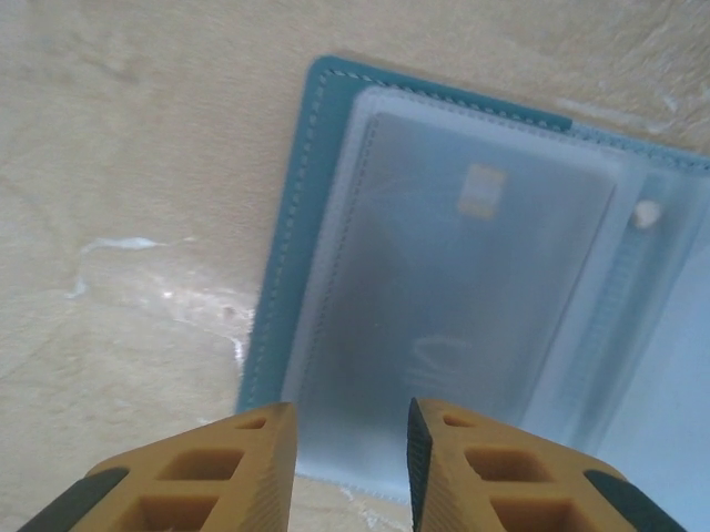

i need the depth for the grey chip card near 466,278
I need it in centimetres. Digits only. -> 10.1
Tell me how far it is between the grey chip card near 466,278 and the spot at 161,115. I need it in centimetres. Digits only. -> 8.2
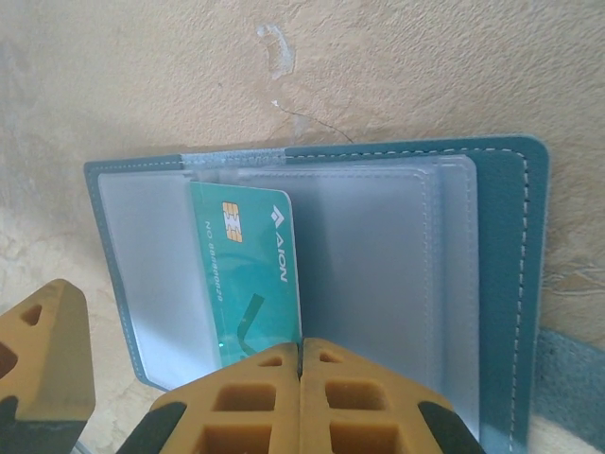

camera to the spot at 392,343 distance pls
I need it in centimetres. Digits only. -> 9.9
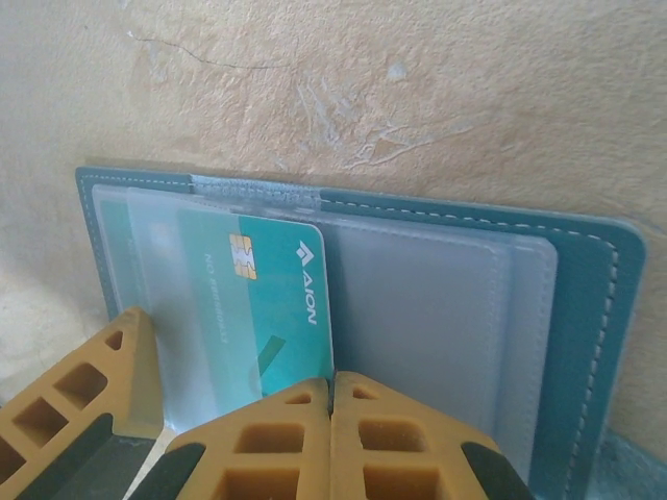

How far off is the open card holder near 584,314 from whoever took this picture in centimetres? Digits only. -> 7.1
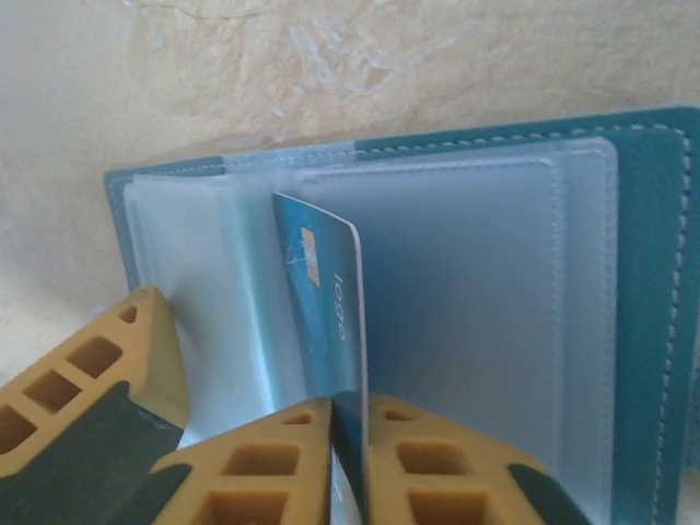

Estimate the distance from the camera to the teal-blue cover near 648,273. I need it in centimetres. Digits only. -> 7.1
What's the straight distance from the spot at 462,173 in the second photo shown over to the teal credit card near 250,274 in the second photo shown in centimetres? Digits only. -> 6.1
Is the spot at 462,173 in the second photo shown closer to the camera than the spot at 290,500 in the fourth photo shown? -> nope
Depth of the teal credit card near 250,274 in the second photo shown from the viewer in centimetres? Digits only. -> 10.6
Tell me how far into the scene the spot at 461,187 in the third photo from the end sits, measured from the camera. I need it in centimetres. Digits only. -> 7.9
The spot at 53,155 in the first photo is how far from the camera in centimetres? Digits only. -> 10.8
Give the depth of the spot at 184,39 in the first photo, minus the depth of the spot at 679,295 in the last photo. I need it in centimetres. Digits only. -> 3.2
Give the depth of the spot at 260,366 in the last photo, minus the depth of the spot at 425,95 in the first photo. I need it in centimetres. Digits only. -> 2.5
